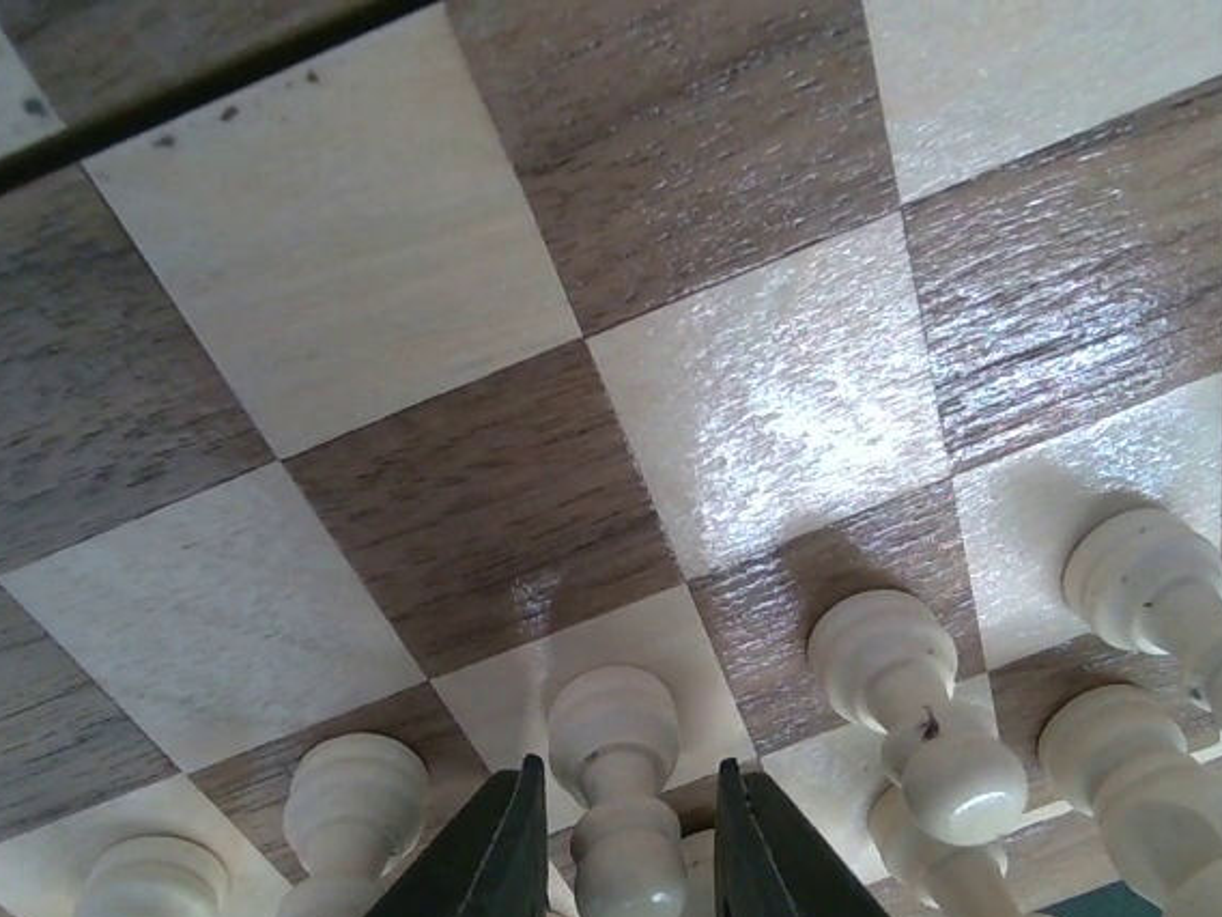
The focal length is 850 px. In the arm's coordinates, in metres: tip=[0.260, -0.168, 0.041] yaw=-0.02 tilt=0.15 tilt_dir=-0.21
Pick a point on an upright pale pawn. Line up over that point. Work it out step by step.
Upright pale pawn: pixel (631, 872)
Going straight down, the gripper lands at: (635, 814)
Offset right in the image ≈ -0.003 m
Offset up in the image ≈ 0.007 m (measured parallel to the ground, though from here the point appears below the landing spot)
Image right, in the arm's axes = (cos(yaw), sin(yaw)) = (cos(-0.02), sin(-0.02)) = (1.000, -0.020)
Image up, in the arm's axes = (-sin(yaw), cos(yaw)) = (0.020, 1.000)
Move = offset right · image right + offset up · image up = -0.003 · (1.000, -0.020) + 0.007 · (0.020, 1.000) = (-0.003, 0.007) m
New position = tip + move = (0.260, -0.168) + (-0.003, 0.007) = (0.257, -0.161) m
Length of the move = √((-0.003)² + 0.007²) = 0.008 m
Lined up before moving (within 0.02 m)? 0.008 < 0.02, so yes
